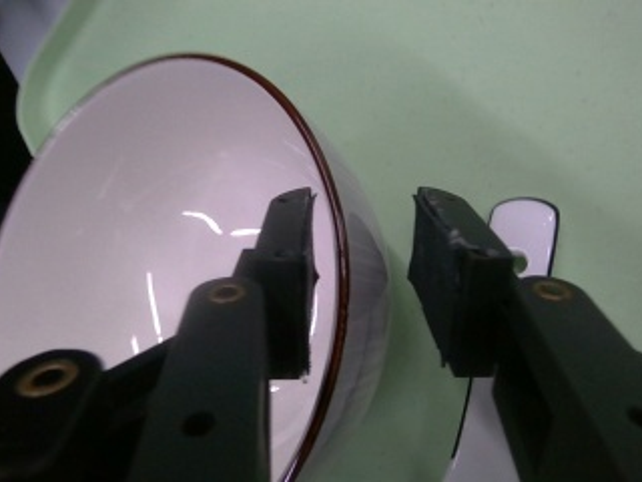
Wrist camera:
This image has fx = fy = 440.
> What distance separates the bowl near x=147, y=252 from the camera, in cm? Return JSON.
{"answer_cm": 18.2}
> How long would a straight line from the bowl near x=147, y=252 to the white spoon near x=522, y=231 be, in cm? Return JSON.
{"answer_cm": 14.2}
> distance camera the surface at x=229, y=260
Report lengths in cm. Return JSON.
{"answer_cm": 17.2}
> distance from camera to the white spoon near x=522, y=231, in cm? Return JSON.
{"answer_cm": 11.2}
